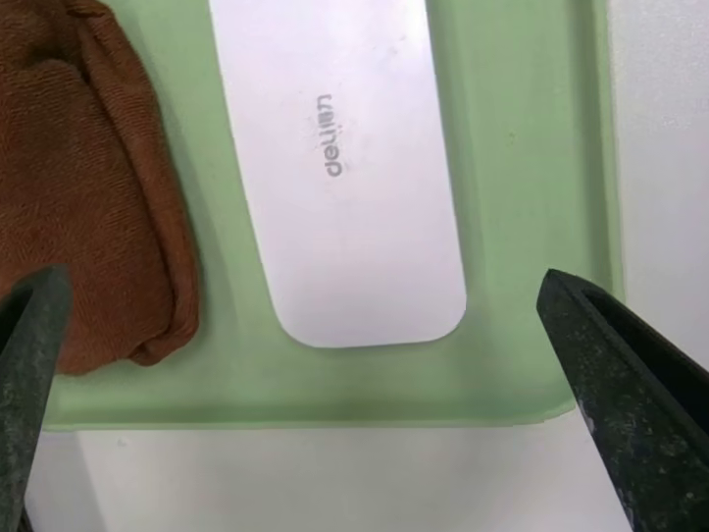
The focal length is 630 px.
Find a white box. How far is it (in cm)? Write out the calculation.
Location: (349, 194)
Edge pixels: (237, 156), (441, 128)
Span in the image = sqrt((441 - 237)**2 + (156 - 128)**2) = 206 px
True span ~ 5.8 cm
Depth = focal length * true span / span in the image = 630 * 5.8 / 206 = 17.7 cm
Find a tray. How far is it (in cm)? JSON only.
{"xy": [517, 380], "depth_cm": 20.6}
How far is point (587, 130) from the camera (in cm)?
17.8
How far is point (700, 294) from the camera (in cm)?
18.1
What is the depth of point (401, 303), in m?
0.185
